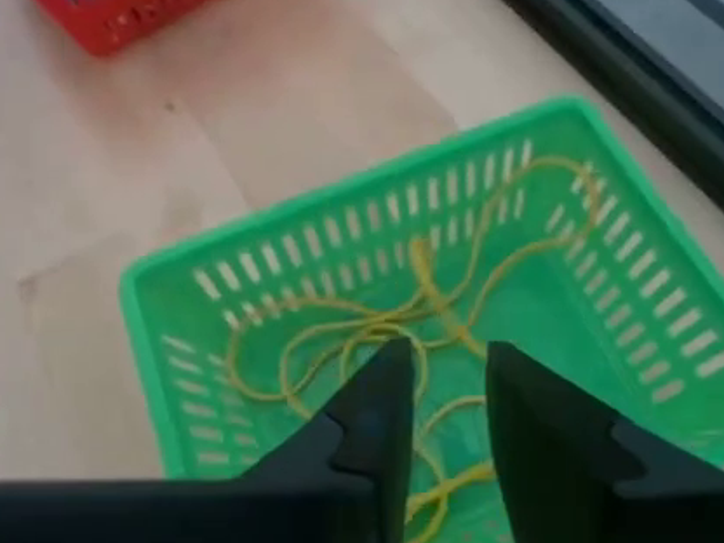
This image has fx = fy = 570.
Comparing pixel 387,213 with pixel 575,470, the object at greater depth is pixel 387,213.
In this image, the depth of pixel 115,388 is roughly twenty-one centimetres.
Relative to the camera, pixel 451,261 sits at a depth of twenty-one centimetres.
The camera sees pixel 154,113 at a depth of twenty-six centimetres.
